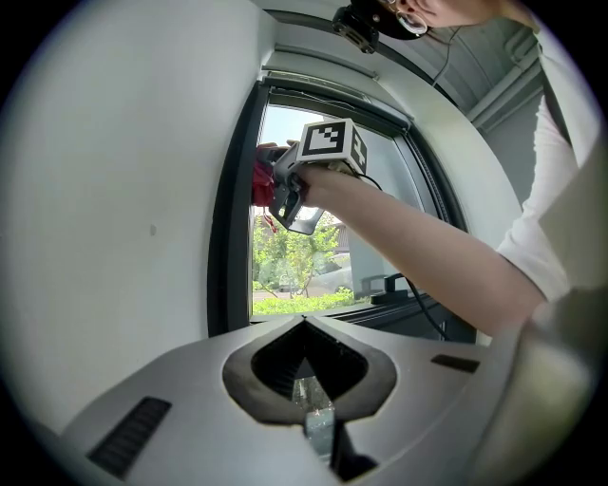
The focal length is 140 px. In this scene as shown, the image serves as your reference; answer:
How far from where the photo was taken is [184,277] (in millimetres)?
108

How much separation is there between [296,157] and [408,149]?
0.709 m

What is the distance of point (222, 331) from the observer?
165 millimetres

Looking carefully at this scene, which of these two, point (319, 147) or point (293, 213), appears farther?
point (293, 213)

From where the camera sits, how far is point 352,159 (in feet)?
0.475

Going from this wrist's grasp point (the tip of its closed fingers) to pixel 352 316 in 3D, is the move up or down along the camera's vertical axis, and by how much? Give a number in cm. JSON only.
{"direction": "down", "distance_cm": 8.2}

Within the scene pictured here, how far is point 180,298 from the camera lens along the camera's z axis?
3.84 inches

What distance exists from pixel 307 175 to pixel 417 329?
407 millimetres

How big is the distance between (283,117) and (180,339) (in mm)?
689

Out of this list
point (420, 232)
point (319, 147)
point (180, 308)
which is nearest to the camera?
point (180, 308)

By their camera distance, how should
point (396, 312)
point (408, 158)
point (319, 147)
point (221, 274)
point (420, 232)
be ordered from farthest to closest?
point (408, 158), point (396, 312), point (221, 274), point (319, 147), point (420, 232)

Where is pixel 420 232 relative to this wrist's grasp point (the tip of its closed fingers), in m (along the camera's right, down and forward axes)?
(0.118, -0.066, 0.016)

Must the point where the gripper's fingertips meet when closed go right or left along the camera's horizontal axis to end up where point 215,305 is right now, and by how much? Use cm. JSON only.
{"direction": "left", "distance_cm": 12.0}

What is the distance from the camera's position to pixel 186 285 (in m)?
0.109

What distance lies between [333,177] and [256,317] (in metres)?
0.260

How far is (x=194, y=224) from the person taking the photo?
0.127 m

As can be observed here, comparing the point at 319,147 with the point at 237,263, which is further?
the point at 237,263

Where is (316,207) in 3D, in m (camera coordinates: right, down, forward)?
(0.022, -0.053, 0.201)

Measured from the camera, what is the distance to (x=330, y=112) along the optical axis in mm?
491

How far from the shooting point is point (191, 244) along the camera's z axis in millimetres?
122

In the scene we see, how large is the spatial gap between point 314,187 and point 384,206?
92 millimetres

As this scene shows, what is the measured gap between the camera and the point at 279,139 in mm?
412

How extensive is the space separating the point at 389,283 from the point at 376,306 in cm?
7.5

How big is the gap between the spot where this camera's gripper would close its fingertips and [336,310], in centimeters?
19.3

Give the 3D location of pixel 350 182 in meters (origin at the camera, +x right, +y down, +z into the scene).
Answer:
(0.057, -0.072, 0.155)

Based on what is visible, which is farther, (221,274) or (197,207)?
(221,274)

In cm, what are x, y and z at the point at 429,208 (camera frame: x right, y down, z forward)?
(51.8, -14.6, 45.6)
